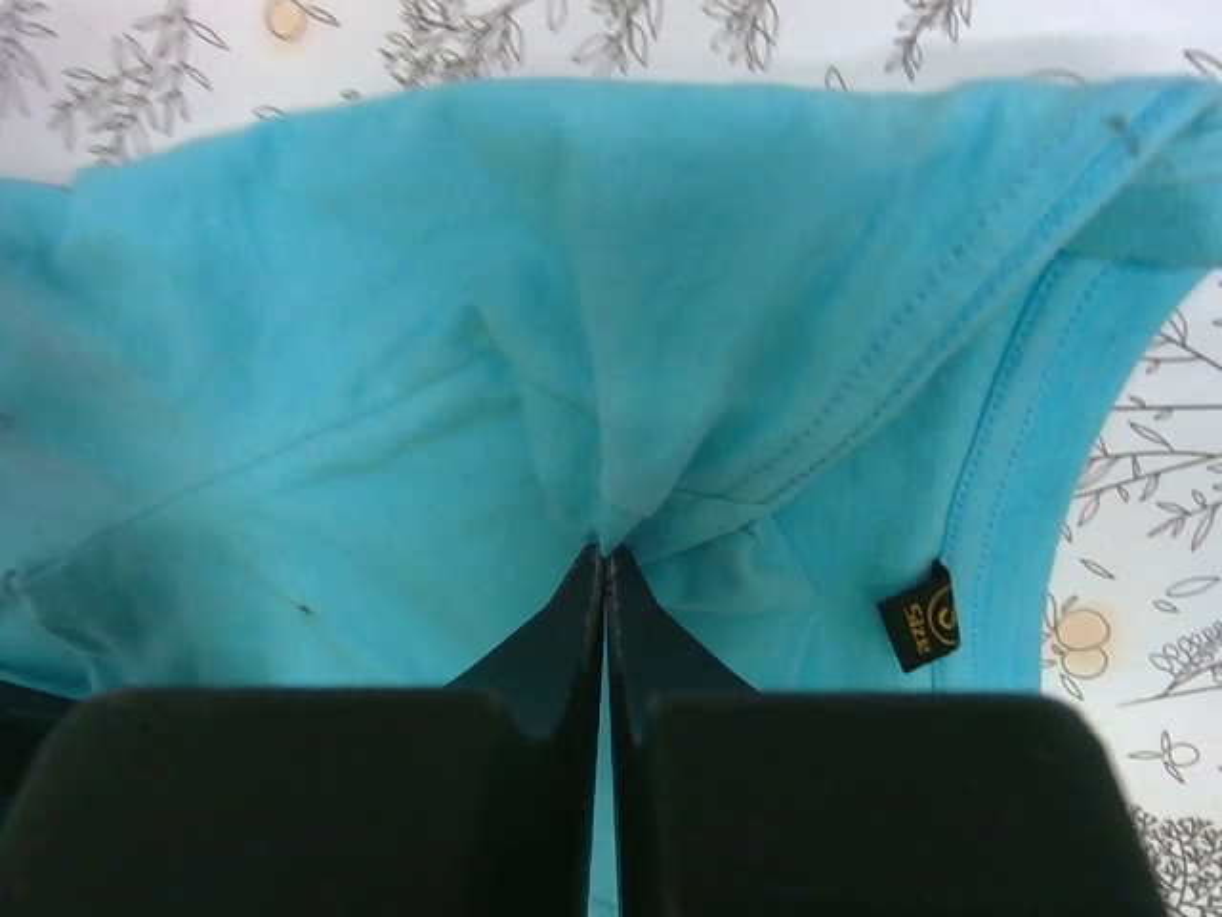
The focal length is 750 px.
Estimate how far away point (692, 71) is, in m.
0.14
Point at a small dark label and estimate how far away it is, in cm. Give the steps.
Location: (919, 619)
Edges: (911, 588), (941, 657)
Size in pixels = √((941 - 911)² + (657 - 588)²) = 75 px
Physical size ≈ 1.6 cm
Depth = focal length · physical size / size in pixels = 750 · 1.6 / 75 = 16.0 cm
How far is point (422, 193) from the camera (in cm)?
15.1
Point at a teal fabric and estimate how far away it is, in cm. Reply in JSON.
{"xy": [340, 367], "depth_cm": 16.0}
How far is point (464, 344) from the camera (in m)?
0.15
